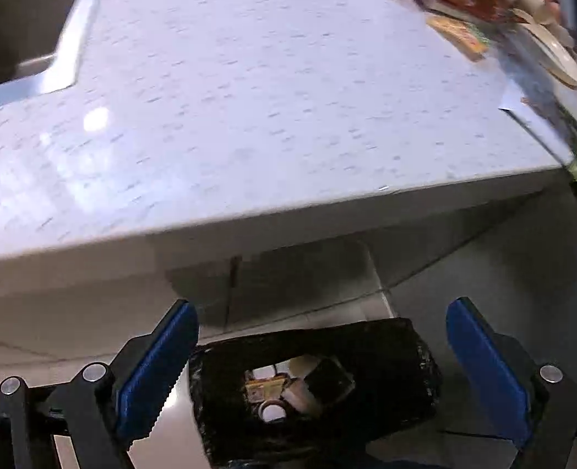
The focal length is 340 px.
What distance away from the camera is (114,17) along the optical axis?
17.4 cm

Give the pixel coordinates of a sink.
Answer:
(32,12)

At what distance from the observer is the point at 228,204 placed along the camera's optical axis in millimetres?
140

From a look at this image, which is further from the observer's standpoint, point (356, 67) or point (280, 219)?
point (356, 67)

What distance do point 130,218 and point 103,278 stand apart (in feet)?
0.139

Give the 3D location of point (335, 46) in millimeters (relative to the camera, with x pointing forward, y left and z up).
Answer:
(203, -30, 127)

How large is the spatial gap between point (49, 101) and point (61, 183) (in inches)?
2.27

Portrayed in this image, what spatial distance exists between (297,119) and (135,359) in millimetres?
135

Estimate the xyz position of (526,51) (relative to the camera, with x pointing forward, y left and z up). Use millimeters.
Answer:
(316, -310, 241)

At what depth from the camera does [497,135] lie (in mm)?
206

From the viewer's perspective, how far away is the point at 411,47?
226 millimetres

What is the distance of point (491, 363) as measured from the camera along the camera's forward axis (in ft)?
0.245

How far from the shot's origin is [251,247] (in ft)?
0.545

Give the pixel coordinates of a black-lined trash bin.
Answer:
[311,398]

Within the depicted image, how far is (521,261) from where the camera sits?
0.473m

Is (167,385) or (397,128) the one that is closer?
(167,385)

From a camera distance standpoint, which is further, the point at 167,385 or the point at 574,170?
the point at 574,170

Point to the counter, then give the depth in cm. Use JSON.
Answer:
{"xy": [239, 75], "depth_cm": 17.1}

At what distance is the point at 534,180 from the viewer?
219mm

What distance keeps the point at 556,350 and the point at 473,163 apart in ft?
1.502
